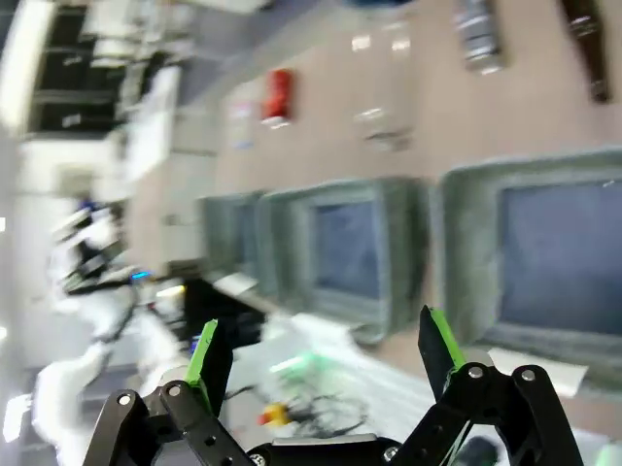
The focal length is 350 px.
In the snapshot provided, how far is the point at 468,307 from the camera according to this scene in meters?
0.410

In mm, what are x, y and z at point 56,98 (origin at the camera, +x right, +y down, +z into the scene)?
(-3710, -2063, 3928)

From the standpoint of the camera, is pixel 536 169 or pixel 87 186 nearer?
pixel 536 169

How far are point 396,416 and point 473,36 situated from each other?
73.9 centimetres

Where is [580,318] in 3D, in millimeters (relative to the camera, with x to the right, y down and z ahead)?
(302, 89, 310)

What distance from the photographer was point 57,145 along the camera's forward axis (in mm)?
4404

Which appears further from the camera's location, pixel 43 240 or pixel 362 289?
pixel 43 240

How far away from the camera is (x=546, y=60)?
0.325m

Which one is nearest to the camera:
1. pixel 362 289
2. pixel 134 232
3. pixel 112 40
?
pixel 362 289

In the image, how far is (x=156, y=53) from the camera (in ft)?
12.478

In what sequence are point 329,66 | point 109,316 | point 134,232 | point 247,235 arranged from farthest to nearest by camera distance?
1. point 134,232
2. point 247,235
3. point 109,316
4. point 329,66

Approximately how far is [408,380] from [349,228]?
1.149 ft

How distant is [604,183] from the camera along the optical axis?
0.934 ft

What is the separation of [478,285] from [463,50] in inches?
12.80

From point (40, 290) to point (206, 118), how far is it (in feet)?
13.549

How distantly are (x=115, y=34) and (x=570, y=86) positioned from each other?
5153mm

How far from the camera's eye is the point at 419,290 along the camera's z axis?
0.496 m

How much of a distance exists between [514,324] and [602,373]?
0.442ft

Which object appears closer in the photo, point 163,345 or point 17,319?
point 163,345

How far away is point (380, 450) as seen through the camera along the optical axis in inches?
3.06

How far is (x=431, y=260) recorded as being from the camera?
48.6cm

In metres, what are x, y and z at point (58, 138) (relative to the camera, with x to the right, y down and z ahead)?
(-3.950, -1.589, 4.397)

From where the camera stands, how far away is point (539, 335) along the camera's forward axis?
34.6cm
